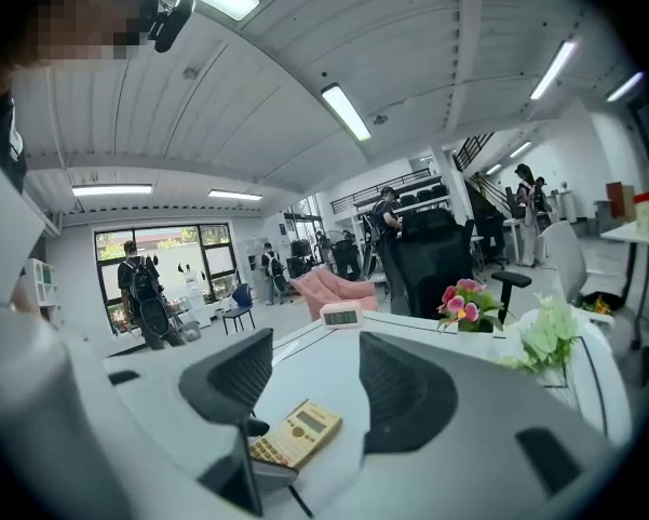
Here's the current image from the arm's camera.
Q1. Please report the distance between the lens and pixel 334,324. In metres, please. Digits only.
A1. 0.517

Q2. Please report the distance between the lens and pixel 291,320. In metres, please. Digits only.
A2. 2.718

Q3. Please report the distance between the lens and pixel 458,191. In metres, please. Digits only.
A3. 2.488

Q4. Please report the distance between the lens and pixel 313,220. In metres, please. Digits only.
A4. 4.380

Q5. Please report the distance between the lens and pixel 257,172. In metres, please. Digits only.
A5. 2.803

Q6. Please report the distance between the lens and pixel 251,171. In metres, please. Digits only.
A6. 2.701

